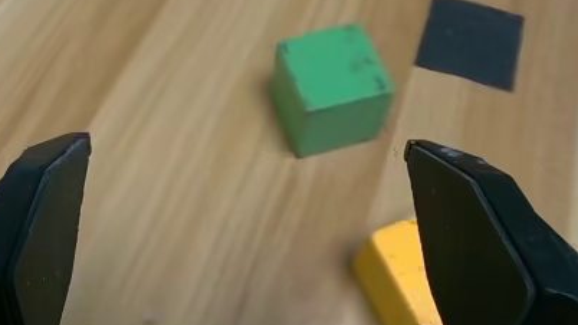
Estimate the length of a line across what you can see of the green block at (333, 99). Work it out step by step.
Physical span ≈ 5.3 cm
Endpoints: (315, 30), (346, 145)
Apparent span = √((346 − 315)² + (145 − 30)²) = 119 px
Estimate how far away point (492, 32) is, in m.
0.29
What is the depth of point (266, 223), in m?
0.24
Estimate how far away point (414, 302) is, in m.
0.18
